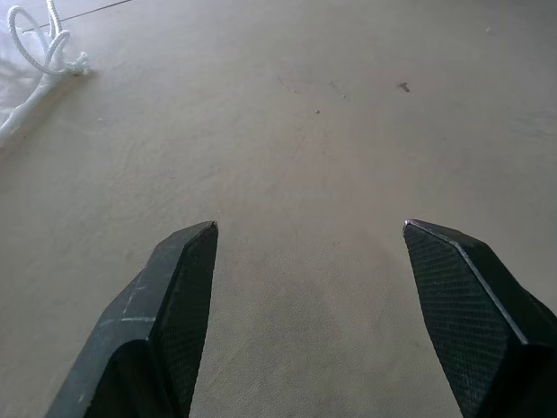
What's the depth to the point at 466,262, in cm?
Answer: 7.1 cm.
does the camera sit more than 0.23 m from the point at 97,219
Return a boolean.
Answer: False
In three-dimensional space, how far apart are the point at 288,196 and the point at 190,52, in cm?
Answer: 12.6 cm.
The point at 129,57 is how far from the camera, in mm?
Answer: 218 mm.
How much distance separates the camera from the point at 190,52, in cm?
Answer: 22.0 cm.
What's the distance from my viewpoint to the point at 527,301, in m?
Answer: 0.062 m.
